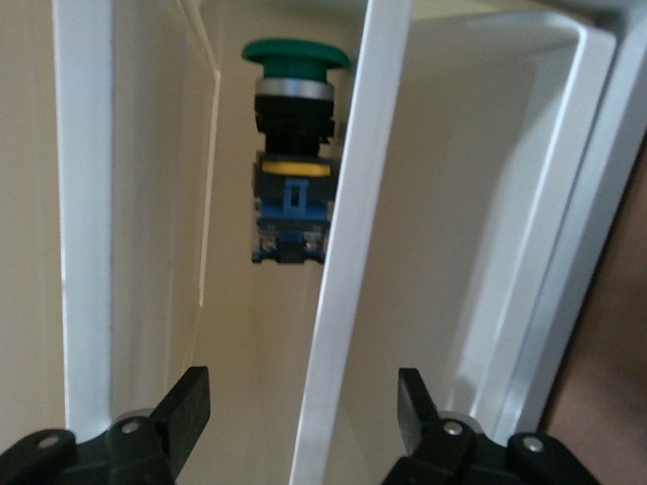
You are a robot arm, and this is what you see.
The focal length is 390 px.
closest to cam between the spot at <96, 157> and the spot at <519, 226>?
The spot at <96, 157> and the spot at <519, 226> differ in depth, and the closer of them is the spot at <96, 157>.
Check which of the green-capped push button at <292, 151> and the spot at <224, 238> is farther from the camera.
Of the pair the green-capped push button at <292, 151> and the spot at <224, 238>, the one farther out is the spot at <224, 238>.
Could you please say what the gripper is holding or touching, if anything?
The gripper does not appear to be holding anything, as its fingers are open and apart.
Depth estimate for the spot at <435, 461>, please.
From the viewpoint of this photo, the spot at <435, 461> is 9.0 cm away.
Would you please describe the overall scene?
The photo looks into a pale, off-white container split into compartments by upright dividers. A green-capped push button with a black, yellow and blue body lies in one compartment, while the compartment to its right looks empty. Two black gripper fingers reach in from the bottom edge, and a brown surface shows at the right.
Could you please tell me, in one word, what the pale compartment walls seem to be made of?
Plastic
Camera-to-spot at <157, 286> range?
The depth at the spot at <157, 286> is 17.9 cm.
